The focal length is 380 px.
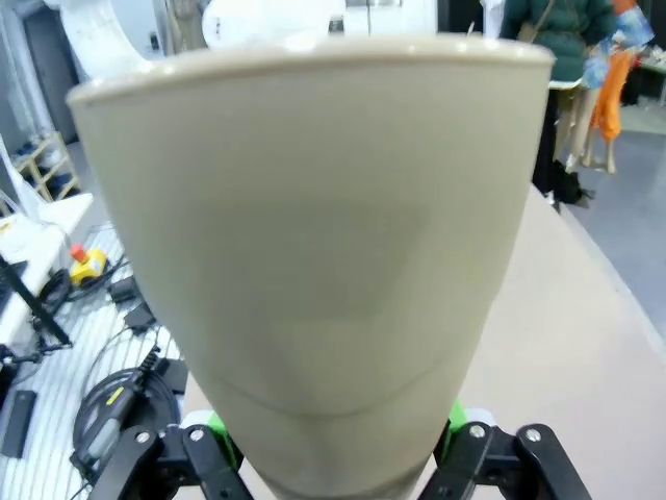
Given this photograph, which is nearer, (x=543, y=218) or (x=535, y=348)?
(x=535, y=348)

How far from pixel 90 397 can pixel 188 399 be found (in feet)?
1.015

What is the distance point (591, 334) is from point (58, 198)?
3.528 m

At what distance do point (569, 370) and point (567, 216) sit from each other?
194.3cm

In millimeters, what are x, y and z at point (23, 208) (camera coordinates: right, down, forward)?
(-754, -131, 687)

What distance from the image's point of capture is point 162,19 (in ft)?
9.362

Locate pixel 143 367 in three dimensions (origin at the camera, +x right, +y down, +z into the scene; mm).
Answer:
(-314, 172, 551)

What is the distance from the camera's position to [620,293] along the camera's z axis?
1.464 metres

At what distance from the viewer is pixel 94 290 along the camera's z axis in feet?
2.355

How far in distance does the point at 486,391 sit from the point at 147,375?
1.675 ft

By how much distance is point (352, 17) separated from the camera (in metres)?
3.121

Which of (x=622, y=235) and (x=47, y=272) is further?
(x=622, y=235)

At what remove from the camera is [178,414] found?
20.25 inches

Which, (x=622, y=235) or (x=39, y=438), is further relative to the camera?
(x=622, y=235)

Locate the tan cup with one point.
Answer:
(312, 261)

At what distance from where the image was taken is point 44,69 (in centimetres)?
311.3

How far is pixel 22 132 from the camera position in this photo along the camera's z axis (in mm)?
2493

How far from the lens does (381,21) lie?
10.408 feet
